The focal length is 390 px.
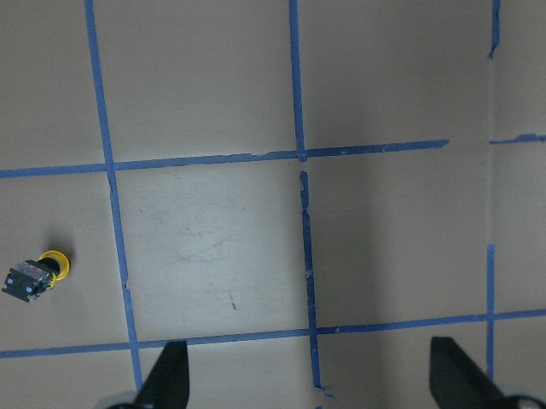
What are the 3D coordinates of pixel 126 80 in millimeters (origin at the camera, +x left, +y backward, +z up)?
(181, -476, 149)

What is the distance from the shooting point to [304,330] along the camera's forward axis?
1.741ft

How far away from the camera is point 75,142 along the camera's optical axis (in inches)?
19.18

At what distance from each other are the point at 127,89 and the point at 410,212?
384mm

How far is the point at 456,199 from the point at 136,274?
42.4cm

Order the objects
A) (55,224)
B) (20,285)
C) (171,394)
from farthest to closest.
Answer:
(55,224), (20,285), (171,394)

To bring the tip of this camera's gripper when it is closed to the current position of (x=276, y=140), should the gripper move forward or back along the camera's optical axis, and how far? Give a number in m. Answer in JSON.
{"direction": "forward", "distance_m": 0.329}

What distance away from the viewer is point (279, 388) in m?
0.544

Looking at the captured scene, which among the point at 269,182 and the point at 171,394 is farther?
the point at 269,182

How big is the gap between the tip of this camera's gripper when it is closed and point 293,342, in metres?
0.395

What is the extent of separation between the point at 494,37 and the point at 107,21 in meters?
0.462

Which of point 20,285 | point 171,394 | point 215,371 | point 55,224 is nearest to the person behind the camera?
point 171,394

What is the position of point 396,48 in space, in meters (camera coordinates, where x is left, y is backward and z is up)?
(-0.143, -0.473, 0.187)

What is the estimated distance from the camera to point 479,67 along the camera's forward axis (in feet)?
1.565

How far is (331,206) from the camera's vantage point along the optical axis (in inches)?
19.82

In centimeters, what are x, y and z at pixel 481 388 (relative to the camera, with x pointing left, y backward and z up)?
(-5.8, -11.2, -5.3)

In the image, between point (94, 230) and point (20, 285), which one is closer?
point (20, 285)

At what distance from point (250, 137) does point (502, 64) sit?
31.8 cm

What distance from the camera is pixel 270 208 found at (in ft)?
1.651

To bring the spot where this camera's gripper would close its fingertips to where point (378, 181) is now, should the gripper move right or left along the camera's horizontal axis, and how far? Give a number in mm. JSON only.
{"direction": "right", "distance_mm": 117}

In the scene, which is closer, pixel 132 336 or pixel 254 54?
pixel 254 54

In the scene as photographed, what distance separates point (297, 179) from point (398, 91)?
0.536 feet

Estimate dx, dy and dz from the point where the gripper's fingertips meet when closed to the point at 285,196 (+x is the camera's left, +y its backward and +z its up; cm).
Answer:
(0.1, -34.0, 6.8)

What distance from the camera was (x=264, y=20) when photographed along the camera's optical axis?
46.6cm

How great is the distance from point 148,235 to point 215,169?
0.122 meters

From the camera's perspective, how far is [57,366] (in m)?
0.536

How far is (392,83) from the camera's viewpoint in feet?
1.573
